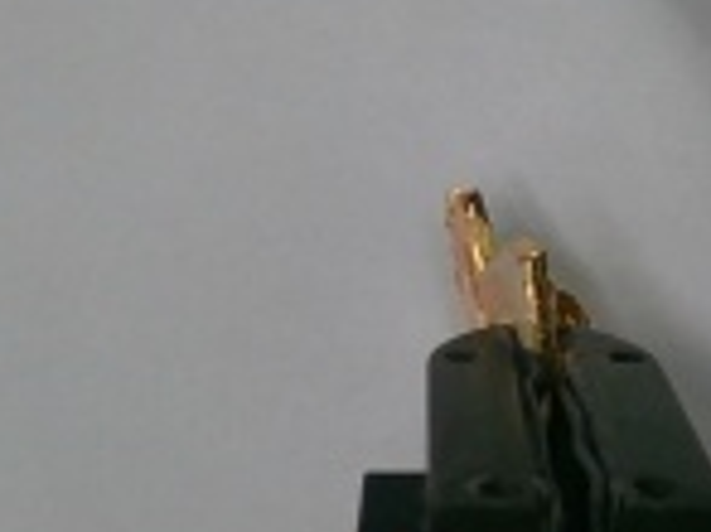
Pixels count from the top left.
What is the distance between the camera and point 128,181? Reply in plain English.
Depth: 15.5 centimeters.
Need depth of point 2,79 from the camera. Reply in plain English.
Roughly 17.1 centimeters.
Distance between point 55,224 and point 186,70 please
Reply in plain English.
It comes to 3.0 centimeters.
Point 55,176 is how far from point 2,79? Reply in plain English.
Estimated: 2.2 centimeters.
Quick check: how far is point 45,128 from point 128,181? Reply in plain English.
Straight line: 1.9 centimeters.
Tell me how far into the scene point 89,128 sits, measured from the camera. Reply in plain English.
The depth is 16.1 centimeters.
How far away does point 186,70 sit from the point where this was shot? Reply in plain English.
Close to 15.8 centimeters.
